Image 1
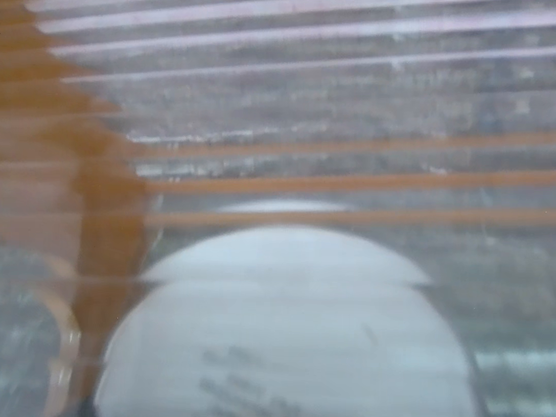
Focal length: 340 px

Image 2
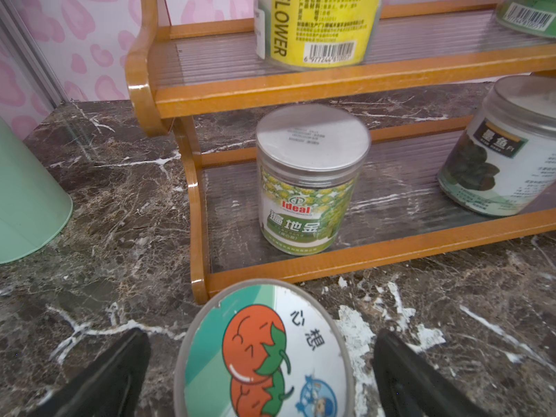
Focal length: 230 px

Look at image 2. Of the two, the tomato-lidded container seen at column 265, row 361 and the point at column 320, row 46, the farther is the point at column 320, row 46.
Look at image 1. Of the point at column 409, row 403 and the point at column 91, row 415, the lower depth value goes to the point at column 409, row 403.
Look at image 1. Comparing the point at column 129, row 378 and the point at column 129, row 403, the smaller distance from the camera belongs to the point at column 129, row 403.
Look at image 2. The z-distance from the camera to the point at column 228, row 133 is 15.1 inches.
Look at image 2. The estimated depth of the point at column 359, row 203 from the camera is 11.4 inches.
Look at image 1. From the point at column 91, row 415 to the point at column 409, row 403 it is 4.9 inches.
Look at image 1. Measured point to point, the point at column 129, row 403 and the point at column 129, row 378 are 1.0 inches apart.
